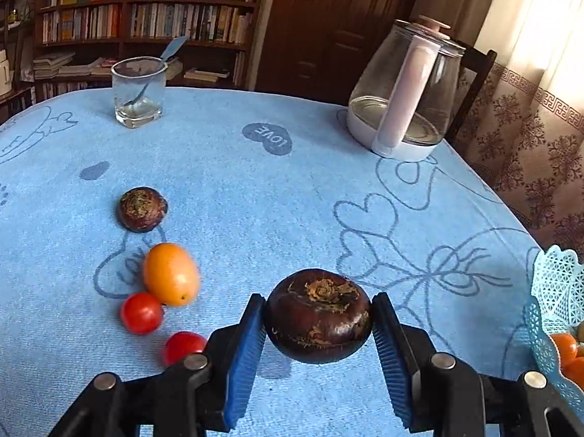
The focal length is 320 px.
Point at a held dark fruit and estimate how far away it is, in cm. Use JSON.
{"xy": [319, 316], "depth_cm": 10.3}
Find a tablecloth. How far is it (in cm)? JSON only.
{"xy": [270, 190], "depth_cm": 30.4}
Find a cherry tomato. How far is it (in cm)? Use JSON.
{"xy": [142, 312], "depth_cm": 16.1}
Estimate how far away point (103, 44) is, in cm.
142.5
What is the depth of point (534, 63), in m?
0.808
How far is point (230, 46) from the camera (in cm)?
151.4
